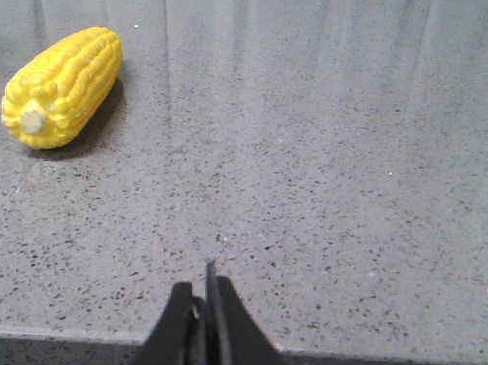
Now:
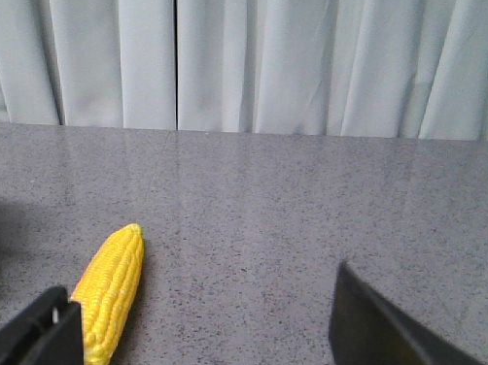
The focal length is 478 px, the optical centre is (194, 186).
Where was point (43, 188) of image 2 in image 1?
[9, 26]
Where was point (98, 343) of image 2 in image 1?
[61, 96]
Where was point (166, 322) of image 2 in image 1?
[149, 115]
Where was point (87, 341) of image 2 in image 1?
[45, 89]
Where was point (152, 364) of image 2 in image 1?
[131, 144]
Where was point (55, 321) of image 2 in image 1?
on the gripper
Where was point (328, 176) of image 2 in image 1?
[335, 17]
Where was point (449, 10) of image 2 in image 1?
out of view
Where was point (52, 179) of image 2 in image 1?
[21, 20]
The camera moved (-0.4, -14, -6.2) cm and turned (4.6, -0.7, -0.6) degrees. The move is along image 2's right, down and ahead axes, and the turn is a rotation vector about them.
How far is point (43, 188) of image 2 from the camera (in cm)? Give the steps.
In image 1: (9, 26)
Lens distortion: small
With the camera's turn undone = (9, 26) rotated by (-4.6, 0.7, 0.6) degrees = (21, 66)
Shift in y = 66 − 188 = -122 px
Pixels from centre = 66 − 186 = -120 px
Depth = (focal length × move down − pixels from centre × move ahead) ÷ shift = (478 × (-14) − (-120) × (-6.2)) ÷ (-122) = (-6692 − 744) ÷ (-122) = -7436 ÷ (-122) = 61.0 cm
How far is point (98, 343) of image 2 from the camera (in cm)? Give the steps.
In image 1: (61, 96)
Lens distortion: small
With the camera's turn undone = (61, 96) rotated by (-4.6, 0.7, 0.6) degrees = (70, 134)
Shift in y = 134 − 343 = -209 px
Pixels from centre = 134 − 186 = -52 px
Depth = (focal length × move down − pixels from centre × move ahead) ÷ shift = (478 × (-14) − (-52) × (-6.2)) ÷ (-209) = (-6692 − 322.4) ÷ (-209) = -7014.4 ÷ (-209) = 33.6 cm
